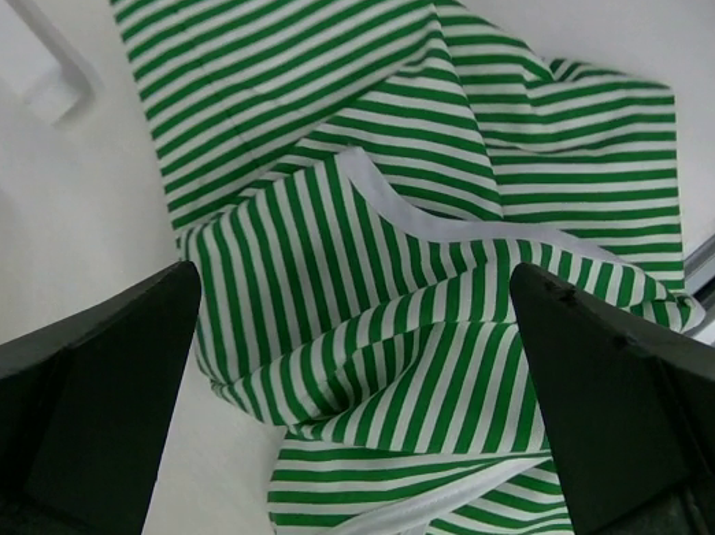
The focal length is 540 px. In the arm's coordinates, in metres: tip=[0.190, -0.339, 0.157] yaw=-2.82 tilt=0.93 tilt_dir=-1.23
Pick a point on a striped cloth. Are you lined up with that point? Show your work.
Striped cloth: pixel (284, 43)
Spot straight below the gripper: (365, 266)
Gap right in the image ≈ -0.042 m
Gap up in the image ≈ 0.108 m
Image right, in the arm's axes = (cos(yaw), sin(yaw)) = (cos(-2.82), sin(-2.82)) = (-0.949, -0.316)
Image up, in the arm's axes = (-sin(yaw), cos(yaw)) = (0.316, -0.949)
Move = gap right · image right + gap up · image up = -0.042 · (-0.949, -0.316) + 0.108 · (0.316, -0.949) = (0.074, -0.089) m
New position = tip + move = (0.190, -0.339) + (0.074, -0.089) = (0.264, -0.428) m
Length of the move = √(0.074² + (-0.089)²) = 0.116 m
Lined up (within 0.02 m)? 0.116 ≥ 0.02, so no
